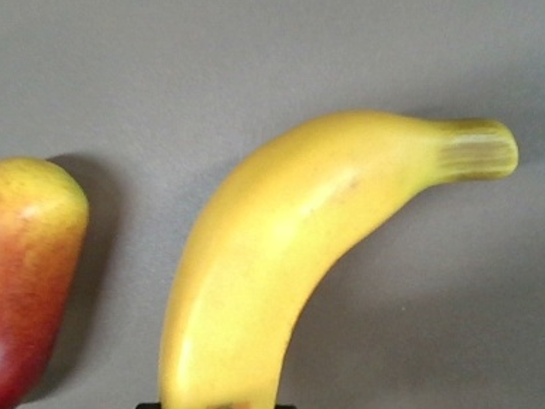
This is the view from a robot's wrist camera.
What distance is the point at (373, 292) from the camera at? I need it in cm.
That's 21.3 cm.
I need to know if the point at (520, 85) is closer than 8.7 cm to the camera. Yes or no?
no
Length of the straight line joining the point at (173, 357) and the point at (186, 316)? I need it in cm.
I'd say 1.2 cm.
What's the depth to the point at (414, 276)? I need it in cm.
Maybe 21.0 cm.
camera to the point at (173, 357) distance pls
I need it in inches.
Somewhere near 5.6 in.
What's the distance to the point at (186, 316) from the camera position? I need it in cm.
It's roughly 14.1 cm from the lens.
